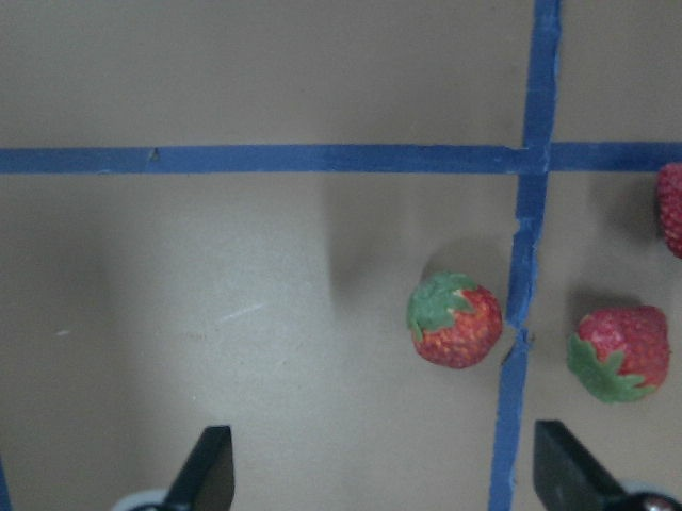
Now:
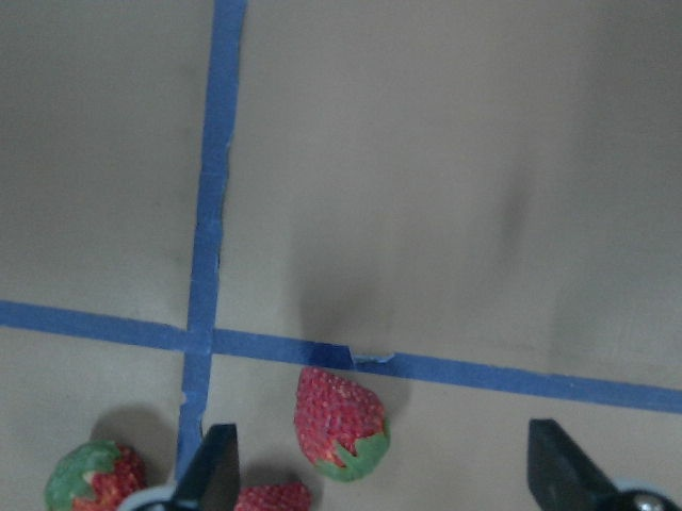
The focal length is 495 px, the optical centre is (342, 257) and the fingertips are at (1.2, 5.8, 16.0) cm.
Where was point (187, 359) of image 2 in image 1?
[521, 181]
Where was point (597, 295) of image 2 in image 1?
out of view
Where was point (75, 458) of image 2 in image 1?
[434, 283]
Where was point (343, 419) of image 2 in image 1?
out of view
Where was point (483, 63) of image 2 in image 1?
out of view
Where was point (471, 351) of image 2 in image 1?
out of view
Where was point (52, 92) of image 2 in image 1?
out of view
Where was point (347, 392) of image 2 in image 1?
out of view
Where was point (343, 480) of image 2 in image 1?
out of view
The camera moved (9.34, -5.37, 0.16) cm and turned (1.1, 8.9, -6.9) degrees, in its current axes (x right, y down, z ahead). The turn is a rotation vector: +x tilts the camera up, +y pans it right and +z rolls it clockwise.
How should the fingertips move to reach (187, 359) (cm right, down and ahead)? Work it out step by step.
In image 1: (521, 181)
Lens distortion: small
Without the rotation = (521, 181) rotated by (-1.1, -8.9, 6.9) degrees = (445, 210)
Parallax in x = 445 - 187 = 258 px
Pixels from centre = 445 - 342 = 103 px
Depth = (focal length · move right - pixels from centre · move ahead) / parallax = (495 · 9.34 - 103 · 0.16) / 258 = (4623.3 - 16.48) / 258 = 4606.82 / 258 = 17.9 cm
Right of the camera = (x - centre x) · depth / focal length = (187 - 342) · 17.9 / 495 = -5.6 cm
Down from the camera = (y - centre y) · depth / focal length = (359 - 257) · 17.9 / 495 = 3.7 cm
From the fingertips = (right, down, depth) - fingertips = (-5.6, 3.7, 17.9) - (1.2, 5.8, 16.0) = (-6.8, -2.1, 1.9) cm
Would closing now pinch that exact spot? no
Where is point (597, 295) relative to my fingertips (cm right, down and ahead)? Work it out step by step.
In image 1: out of view, so can't triangulate
Estimated depth ≈ 17.3 cm
Right of the camera = (x - centre x) · depth / focal length = (597 - 342) · 17.3 / 495 = 8.9 cm
Down from the camera = (y - centre y) · depth / focal length = (295 - 257) · 17.3 / 495 = 1.3 cm
From the fingertips = (right, down, depth) - fingertips = (8.9, 1.3, 17.3) - (1.2, 5.8, 16.0) = (7.7, -4.5, 1.3) cm
Would closing now pinch that exact spot? no
